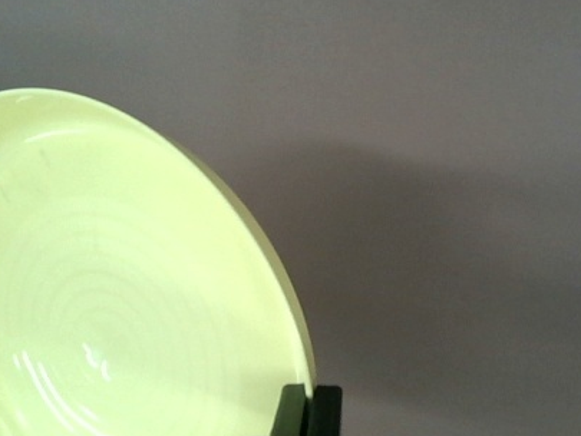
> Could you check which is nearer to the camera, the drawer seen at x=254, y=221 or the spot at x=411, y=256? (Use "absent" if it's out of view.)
absent
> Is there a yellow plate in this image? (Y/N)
Y
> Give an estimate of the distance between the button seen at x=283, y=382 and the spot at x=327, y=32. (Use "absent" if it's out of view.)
absent
